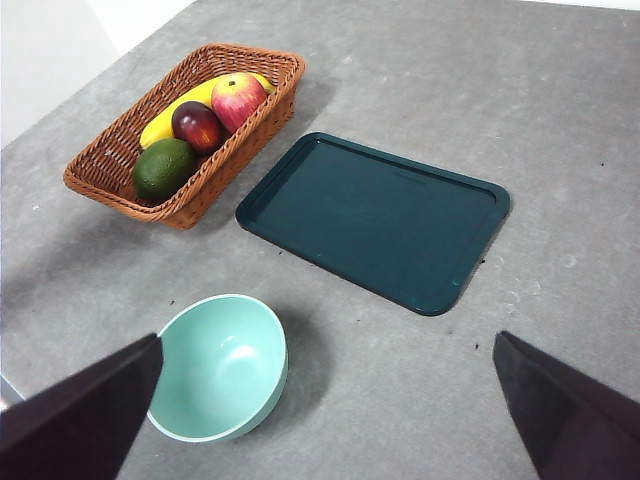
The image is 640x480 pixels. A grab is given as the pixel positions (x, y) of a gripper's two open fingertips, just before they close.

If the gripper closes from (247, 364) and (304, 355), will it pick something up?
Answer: Yes

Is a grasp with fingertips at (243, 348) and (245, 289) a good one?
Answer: Yes

